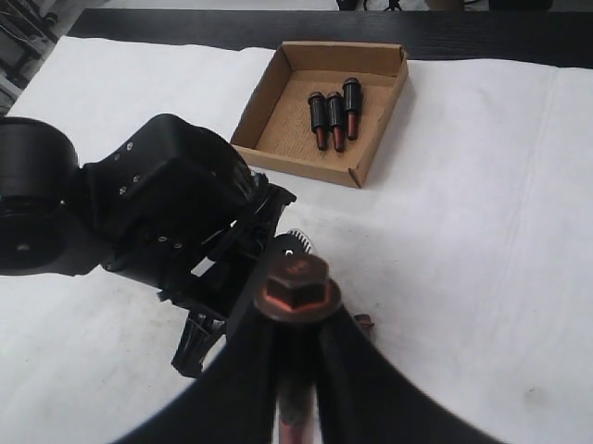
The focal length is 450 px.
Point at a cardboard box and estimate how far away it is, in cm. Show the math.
Position in the image: (274, 139)
Edges: (293, 173), (345, 42)
Size in pixels = √((345 − 293)² + (173 − 42)²) = 141 px
Real size ≈ 16.0 cm
Depth = focal length × real size ÷ size in pixels = 450 × 16.0 ÷ 141 = 51.1 cm
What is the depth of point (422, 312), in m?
0.389
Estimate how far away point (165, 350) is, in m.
0.468
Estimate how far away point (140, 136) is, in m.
0.258
